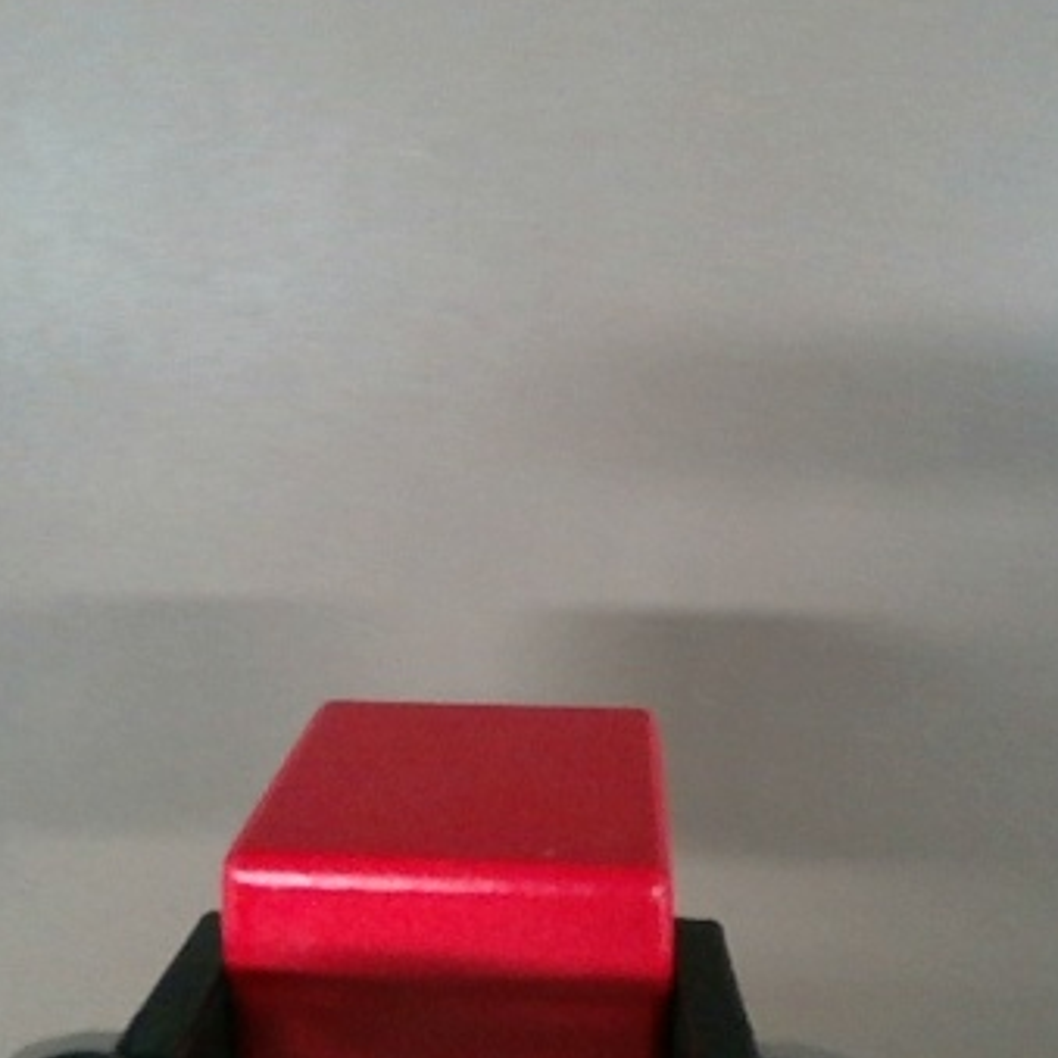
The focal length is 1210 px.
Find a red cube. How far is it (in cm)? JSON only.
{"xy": [447, 891], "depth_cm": 13.3}
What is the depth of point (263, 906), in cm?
13.5
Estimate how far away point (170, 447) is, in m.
0.275
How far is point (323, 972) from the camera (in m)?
0.135
